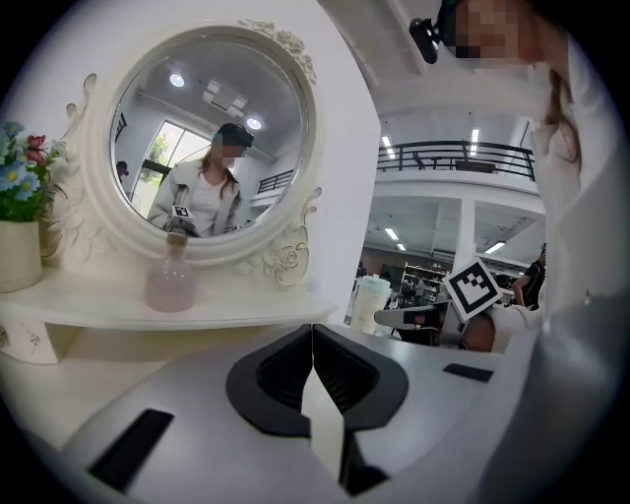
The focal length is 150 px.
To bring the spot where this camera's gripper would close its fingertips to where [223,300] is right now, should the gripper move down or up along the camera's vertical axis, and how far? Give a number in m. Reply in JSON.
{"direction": "down", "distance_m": 0.038}

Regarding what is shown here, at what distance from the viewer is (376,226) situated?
4136 millimetres

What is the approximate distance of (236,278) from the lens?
0.297 m

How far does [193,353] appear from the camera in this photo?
17.8cm

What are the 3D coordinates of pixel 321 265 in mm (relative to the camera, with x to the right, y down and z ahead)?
(34, 53, 548)

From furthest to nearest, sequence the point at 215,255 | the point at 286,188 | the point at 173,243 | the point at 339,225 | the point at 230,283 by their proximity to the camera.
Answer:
the point at 339,225
the point at 286,188
the point at 230,283
the point at 215,255
the point at 173,243

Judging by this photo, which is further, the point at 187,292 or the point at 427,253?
the point at 427,253

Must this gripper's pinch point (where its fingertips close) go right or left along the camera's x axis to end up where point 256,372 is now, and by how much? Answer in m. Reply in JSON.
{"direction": "left", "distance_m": 0.032}

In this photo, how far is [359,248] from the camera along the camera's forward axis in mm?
808

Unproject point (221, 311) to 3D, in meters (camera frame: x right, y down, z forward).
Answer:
(-0.144, 0.096, 0.206)

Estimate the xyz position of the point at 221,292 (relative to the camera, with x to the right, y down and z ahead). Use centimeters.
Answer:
(-18.3, 8.5, 26.9)

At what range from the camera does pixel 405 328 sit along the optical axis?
188 mm

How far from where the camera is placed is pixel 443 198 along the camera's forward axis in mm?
1831

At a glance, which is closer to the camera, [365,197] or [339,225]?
[339,225]

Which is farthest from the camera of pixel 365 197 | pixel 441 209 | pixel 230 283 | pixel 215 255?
pixel 441 209

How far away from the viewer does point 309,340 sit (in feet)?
0.312

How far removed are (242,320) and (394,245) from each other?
4.674 m

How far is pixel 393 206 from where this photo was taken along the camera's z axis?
2.888 metres

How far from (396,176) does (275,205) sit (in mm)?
2820

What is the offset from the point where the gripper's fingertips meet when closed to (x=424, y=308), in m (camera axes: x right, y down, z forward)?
(0.156, 0.031, 0.068)

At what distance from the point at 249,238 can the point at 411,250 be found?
486.5 cm

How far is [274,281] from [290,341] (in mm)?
299

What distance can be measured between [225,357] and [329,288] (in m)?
0.482

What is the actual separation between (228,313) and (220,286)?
8.8 cm

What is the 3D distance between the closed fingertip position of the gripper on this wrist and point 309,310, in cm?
22.0

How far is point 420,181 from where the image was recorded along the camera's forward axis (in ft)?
6.716

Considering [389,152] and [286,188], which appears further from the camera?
[389,152]
